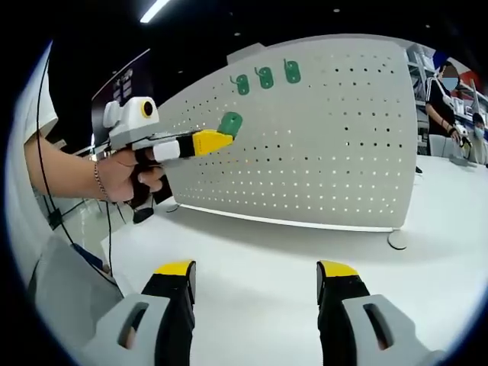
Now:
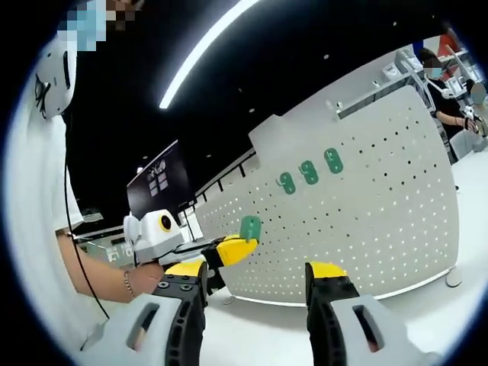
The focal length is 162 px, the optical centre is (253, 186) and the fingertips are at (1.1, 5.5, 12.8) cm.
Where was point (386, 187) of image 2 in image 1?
[340, 111]
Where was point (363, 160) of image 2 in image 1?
[323, 79]
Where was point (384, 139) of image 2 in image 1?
[350, 70]
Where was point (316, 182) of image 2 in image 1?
[270, 87]
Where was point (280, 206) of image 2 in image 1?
[231, 106]
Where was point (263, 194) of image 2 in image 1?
[217, 93]
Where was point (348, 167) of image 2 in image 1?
[306, 81]
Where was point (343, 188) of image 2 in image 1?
[296, 98]
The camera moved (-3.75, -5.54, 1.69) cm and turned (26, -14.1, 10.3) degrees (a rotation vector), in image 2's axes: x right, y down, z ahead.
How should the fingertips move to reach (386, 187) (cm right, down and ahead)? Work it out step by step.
Same point in image 1: (340, 111)
Lens distortion: too large to triangulate
Estimated depth ≈ 20.2 cm
Right of the camera ≈ 22.0 cm
Down from the camera ≈ 0.2 cm
Offset = (right, down, depth) - fingertips = (22.0, 0.2, 20.2) - (1.1, 5.5, 12.8) = (20.9, -5.3, 7.4) cm
Between the fingers? no
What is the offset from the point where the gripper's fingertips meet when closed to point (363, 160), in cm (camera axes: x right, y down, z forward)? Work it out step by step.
Same point in image 1: (323, 79)
Lens distortion: too large to triangulate
Estimated depth ≈ 22.3 cm
Right of the camera ≈ 18.4 cm
Down from the camera ≈ -4.4 cm
Offset = (right, down, depth) - fingertips = (18.4, -4.4, 22.3) - (1.1, 5.5, 12.8) = (17.3, -9.9, 9.5) cm
Between the fingers? no
